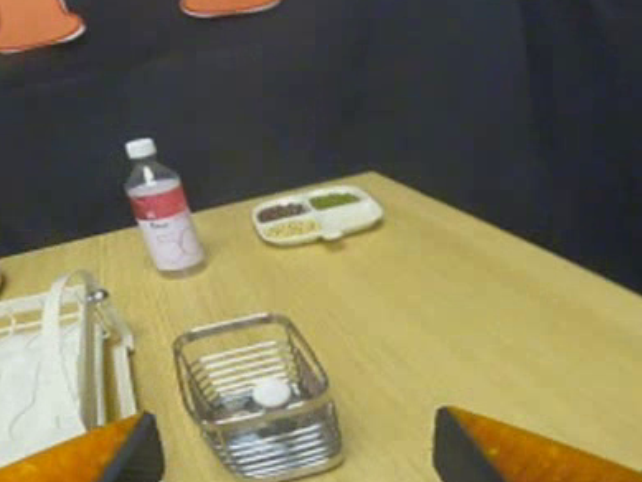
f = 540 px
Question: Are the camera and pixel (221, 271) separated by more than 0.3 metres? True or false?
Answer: true

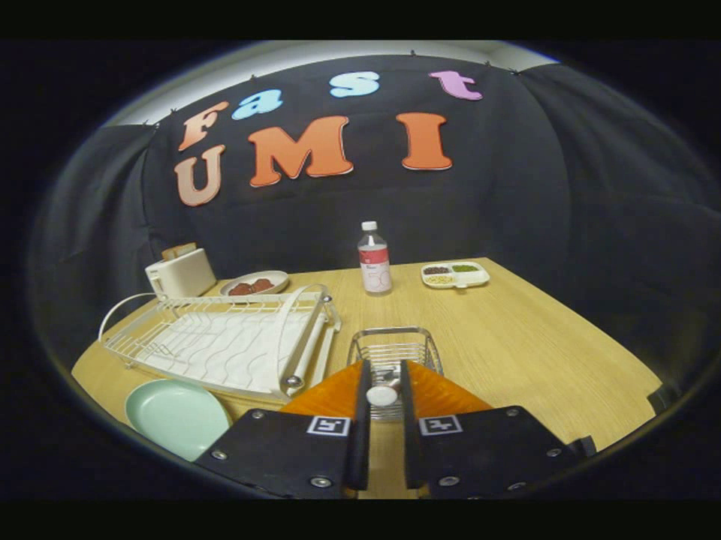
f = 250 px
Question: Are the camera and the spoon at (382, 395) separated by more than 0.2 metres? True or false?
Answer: false

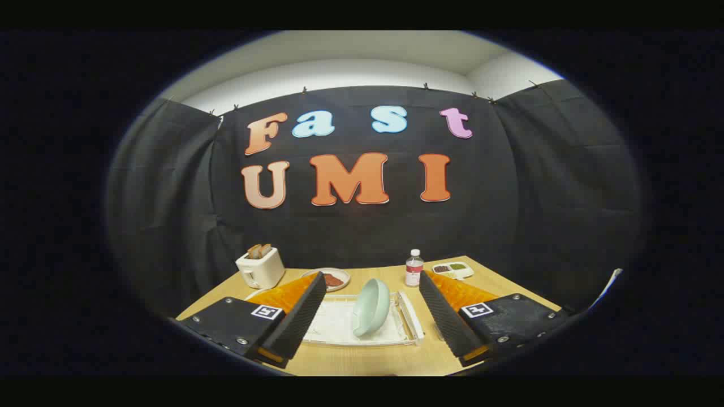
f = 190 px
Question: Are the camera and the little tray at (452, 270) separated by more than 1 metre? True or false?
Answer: false

